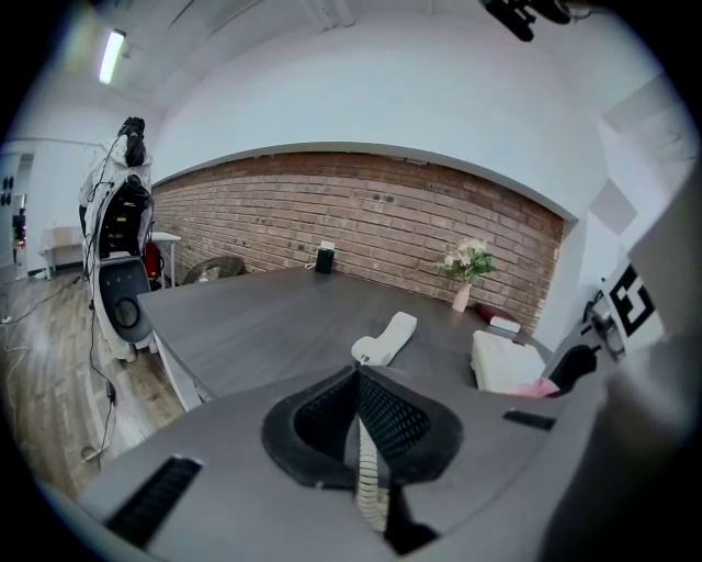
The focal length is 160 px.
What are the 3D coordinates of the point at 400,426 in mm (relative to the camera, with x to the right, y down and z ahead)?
(21, 66, 59)

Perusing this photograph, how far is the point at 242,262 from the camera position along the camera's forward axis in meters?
1.082

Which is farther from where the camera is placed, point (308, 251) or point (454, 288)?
point (308, 251)

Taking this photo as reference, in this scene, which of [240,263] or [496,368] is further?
[240,263]

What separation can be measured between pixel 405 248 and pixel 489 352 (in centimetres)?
66.4

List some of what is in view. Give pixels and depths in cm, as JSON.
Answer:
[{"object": "handset", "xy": [387, 336], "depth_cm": 30.6}]

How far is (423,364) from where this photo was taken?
265 millimetres

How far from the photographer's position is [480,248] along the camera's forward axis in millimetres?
560

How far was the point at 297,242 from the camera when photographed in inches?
38.06

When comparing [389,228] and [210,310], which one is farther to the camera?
[389,228]

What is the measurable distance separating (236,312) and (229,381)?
17.6 centimetres

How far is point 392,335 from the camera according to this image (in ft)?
1.016

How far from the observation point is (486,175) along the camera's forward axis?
0.580 meters

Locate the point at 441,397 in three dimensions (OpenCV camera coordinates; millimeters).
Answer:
(40, 53, 61)

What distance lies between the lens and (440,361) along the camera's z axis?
0.919 feet

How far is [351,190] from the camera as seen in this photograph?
839 mm

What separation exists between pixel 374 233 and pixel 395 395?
0.845m

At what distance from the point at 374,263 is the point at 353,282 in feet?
0.584
